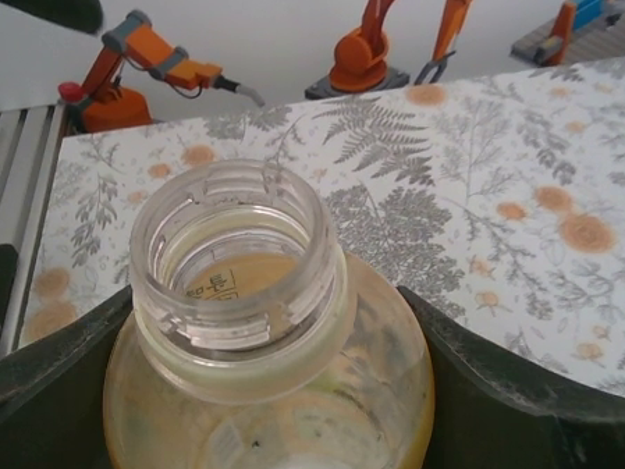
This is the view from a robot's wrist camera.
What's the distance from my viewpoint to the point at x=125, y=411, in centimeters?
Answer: About 9.2 cm.
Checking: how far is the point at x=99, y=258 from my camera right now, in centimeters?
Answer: About 42.7 cm.
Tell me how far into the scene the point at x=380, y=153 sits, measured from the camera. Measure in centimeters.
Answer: About 50.4 cm.
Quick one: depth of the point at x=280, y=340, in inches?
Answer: About 3.1 in.
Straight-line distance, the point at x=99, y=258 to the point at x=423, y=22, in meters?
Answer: About 0.423 m.
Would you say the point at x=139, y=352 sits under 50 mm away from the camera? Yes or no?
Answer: No.
